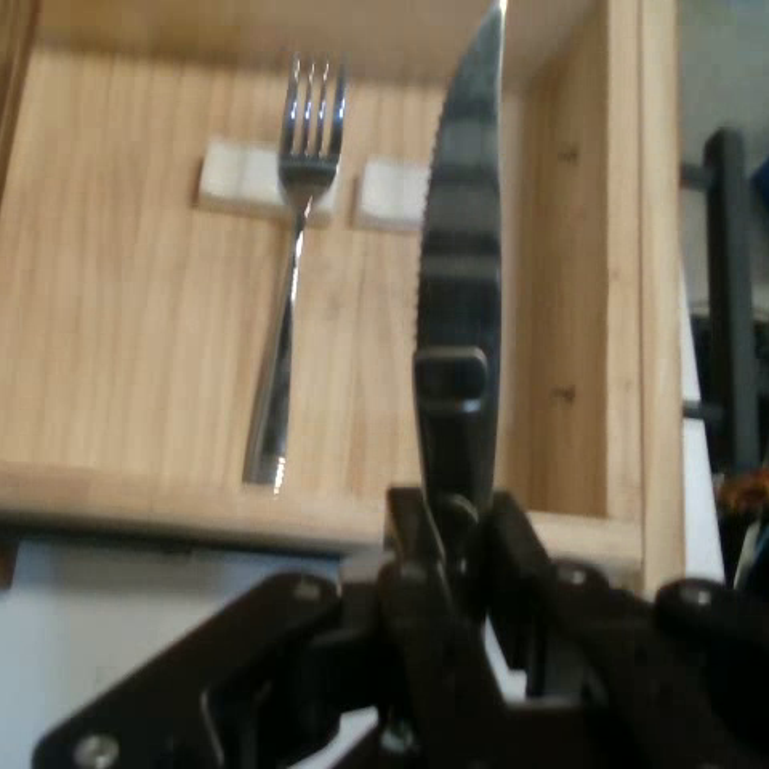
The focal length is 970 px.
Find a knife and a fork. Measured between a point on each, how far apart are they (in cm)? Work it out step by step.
Knife: pixel (455, 372), depth ≈ 17.0 cm
Fork: pixel (310, 161), depth ≈ 51.0 cm
Offset in the image plane ≈ 11.6 cm
Depth offset = 51.0 − 17.0 = 34.0 cm
Distance = √(offset in the image plane² + depth offset²) = √(11.6² + 34.0²) = 35.9 cm
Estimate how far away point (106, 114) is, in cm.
54.3
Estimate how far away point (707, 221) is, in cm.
50.5
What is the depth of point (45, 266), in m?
0.515
